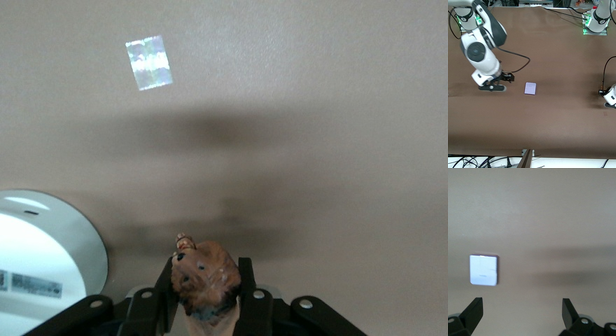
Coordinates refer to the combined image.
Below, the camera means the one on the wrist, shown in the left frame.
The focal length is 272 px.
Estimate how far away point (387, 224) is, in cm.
21.1
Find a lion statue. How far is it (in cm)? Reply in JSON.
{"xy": [204, 280], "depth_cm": 12.8}
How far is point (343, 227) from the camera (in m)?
0.21
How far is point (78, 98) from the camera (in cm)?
18.0
